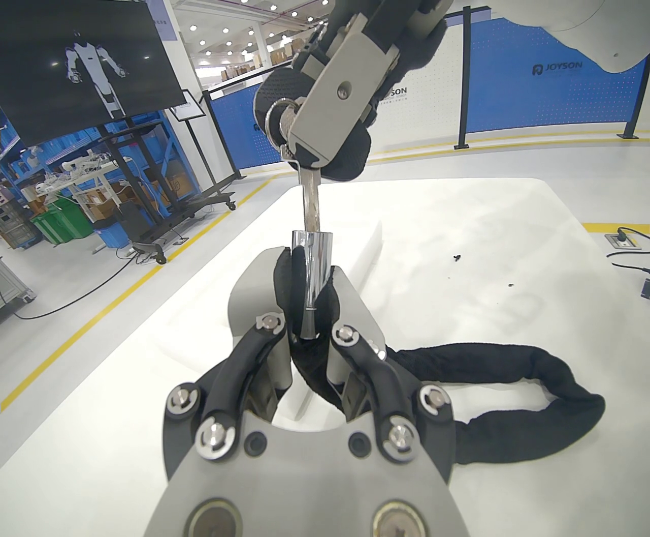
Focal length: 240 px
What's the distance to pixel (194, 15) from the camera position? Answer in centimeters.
Roughly 303.0 centimeters.
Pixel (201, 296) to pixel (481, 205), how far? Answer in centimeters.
Roughly 49.8 centimeters in a straight line.
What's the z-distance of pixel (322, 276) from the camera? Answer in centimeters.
Around 11.9 centimeters.
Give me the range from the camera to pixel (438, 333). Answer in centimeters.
Roughly 24.9 centimeters.
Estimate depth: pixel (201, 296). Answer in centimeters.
Estimated at 32.1 centimeters.
